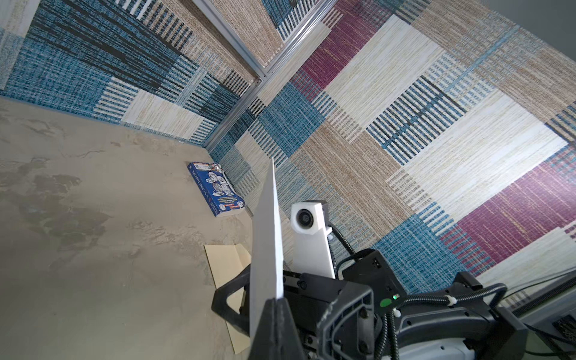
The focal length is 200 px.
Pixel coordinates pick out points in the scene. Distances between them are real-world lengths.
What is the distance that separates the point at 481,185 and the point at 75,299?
889mm

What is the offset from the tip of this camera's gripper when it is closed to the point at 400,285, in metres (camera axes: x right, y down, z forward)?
(0.147, 0.072, 0.142)

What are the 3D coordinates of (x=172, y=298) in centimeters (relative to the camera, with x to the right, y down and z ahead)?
(-18.6, 20.9, 36.0)

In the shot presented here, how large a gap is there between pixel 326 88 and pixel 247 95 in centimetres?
32.2

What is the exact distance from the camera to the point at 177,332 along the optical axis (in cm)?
33.1

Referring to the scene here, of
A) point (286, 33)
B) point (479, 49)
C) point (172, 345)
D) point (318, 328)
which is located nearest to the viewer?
point (318, 328)

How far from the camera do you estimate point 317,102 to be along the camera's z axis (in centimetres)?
74.0

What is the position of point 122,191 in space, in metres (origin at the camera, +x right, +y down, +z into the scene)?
(-0.328, 0.035, 0.429)

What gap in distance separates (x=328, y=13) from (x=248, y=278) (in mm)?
870

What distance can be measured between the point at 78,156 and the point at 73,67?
0.629 feet

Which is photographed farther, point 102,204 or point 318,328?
point 102,204

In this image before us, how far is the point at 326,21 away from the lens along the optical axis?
2.431ft

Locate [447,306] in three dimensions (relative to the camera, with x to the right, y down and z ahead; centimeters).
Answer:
(20.1, 14.5, 23.6)

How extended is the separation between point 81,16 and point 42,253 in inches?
16.32

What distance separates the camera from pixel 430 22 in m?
0.610

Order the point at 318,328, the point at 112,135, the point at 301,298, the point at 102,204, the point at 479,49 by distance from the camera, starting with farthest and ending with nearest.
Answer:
the point at 479,49 > the point at 112,135 > the point at 102,204 > the point at 301,298 > the point at 318,328

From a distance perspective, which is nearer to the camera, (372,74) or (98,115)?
(98,115)

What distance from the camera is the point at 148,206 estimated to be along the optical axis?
0.453 meters

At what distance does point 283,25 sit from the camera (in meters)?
0.704

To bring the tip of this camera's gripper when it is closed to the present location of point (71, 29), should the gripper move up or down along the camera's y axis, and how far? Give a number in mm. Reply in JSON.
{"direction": "up", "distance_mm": 318}

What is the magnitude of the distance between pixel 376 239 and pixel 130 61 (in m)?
0.837

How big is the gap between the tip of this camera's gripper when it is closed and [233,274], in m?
0.465

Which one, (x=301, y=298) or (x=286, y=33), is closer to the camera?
(x=301, y=298)

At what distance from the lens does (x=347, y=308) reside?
0.156 meters

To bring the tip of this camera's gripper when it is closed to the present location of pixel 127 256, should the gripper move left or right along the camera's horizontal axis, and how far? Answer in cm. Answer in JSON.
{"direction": "left", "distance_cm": 25.8}

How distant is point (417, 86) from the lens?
617mm

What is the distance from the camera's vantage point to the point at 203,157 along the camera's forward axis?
0.811m
